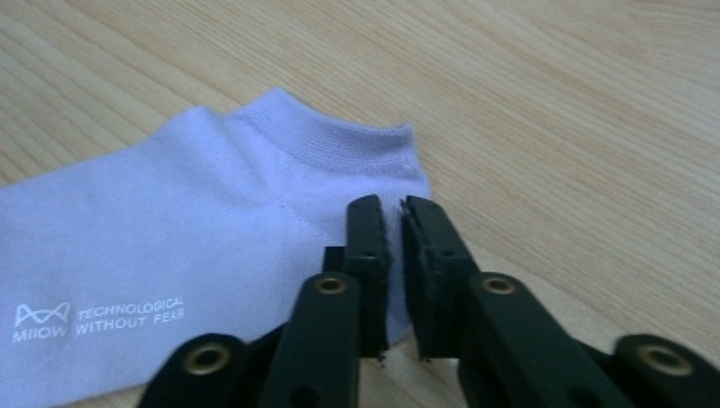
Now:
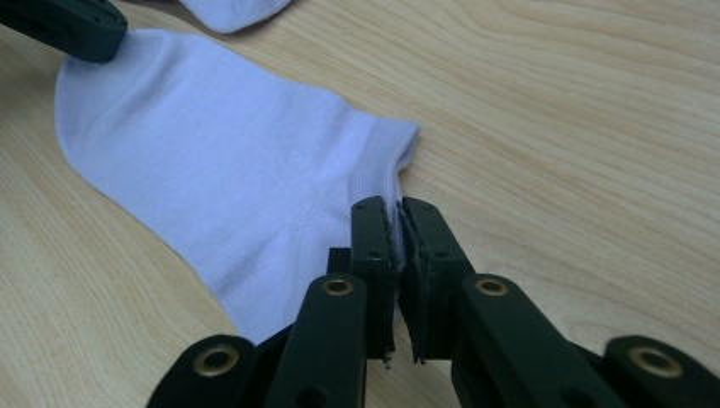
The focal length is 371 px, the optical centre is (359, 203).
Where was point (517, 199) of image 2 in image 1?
out of view
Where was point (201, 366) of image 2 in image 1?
on the gripper
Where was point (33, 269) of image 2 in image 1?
out of view
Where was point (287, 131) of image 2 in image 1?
out of view
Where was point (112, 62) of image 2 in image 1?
out of view
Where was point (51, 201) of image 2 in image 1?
out of view
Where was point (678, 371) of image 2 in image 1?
on the gripper
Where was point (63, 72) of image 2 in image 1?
out of view
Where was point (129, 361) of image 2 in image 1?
out of view
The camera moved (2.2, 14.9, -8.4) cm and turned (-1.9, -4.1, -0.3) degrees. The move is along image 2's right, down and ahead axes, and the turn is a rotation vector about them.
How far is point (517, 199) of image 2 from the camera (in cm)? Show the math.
Match in image 1: out of view, so can't triangulate
Depth by eye: about 12.6 cm
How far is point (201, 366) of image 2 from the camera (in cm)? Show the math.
Match in image 1: it moves with the camera, so can't triangulate
Depth by eye: about 5.4 cm
